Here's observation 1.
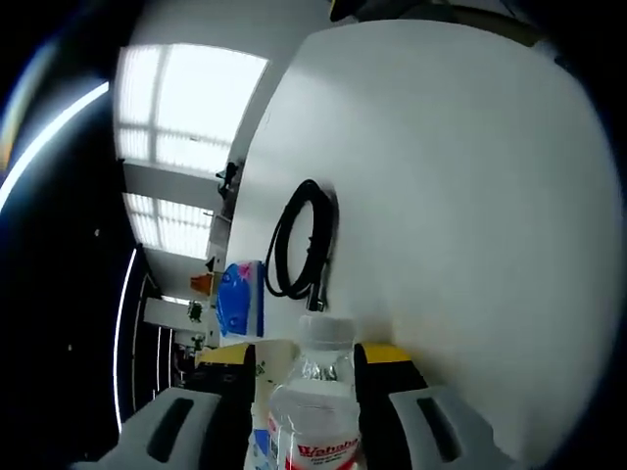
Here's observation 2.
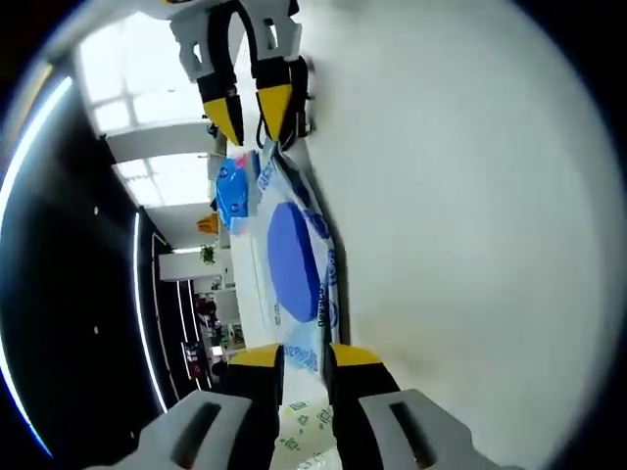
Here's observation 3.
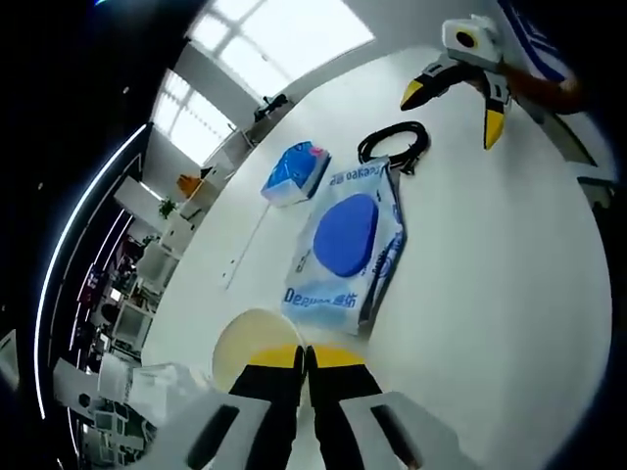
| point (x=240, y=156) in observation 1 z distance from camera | 242 cm |
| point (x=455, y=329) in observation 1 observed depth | 8 cm |
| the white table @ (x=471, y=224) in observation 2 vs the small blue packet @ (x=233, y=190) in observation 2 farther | The small blue packet |
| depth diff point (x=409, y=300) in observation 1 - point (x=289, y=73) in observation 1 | -78 cm |
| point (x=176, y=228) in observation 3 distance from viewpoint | 271 cm |
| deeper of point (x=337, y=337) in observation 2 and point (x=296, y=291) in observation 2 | Point (x=296, y=291) in observation 2 |
